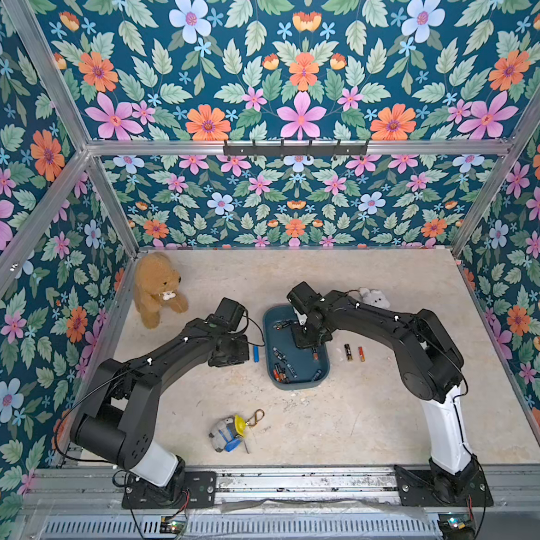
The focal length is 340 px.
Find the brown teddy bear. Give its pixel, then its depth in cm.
(157, 281), 91.1 cm
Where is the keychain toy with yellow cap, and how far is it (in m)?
(226, 433), 0.786 m
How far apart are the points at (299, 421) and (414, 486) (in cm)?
28.9
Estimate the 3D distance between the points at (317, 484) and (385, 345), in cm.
38.7
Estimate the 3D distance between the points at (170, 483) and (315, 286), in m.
0.691
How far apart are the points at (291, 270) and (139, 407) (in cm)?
78.6
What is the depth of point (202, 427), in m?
0.847
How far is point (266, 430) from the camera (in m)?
0.840
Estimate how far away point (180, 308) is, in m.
1.044
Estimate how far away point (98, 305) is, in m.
1.070
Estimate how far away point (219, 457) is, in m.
0.798
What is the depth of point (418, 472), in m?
0.770
